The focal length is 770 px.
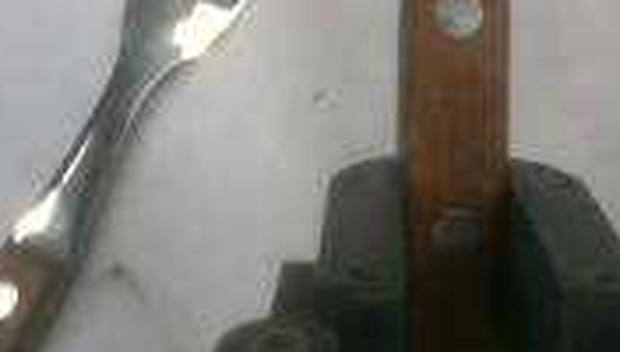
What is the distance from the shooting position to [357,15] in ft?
0.511

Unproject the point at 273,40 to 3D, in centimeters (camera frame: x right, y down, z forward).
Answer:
(-0.7, -2.8, 15.7)

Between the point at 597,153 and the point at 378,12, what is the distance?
5.2 centimetres

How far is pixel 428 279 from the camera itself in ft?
0.290

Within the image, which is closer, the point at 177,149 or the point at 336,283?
the point at 336,283

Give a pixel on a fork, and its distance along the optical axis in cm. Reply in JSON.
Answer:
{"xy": [170, 12], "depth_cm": 16.0}

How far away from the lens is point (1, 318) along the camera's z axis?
152 millimetres

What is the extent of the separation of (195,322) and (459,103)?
8.2 centimetres

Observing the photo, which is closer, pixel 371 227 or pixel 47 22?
pixel 371 227

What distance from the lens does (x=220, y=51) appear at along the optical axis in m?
0.159

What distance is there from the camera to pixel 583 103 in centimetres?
14.6

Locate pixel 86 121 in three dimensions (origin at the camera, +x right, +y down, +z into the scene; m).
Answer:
(-0.045, -0.011, 0.160)

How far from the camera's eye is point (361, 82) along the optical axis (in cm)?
15.3

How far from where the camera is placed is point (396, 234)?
0.081 metres

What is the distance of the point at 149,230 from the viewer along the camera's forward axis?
0.508 feet

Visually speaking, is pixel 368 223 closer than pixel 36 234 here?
Yes

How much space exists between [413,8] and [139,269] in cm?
8.7

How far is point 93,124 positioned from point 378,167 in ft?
0.264
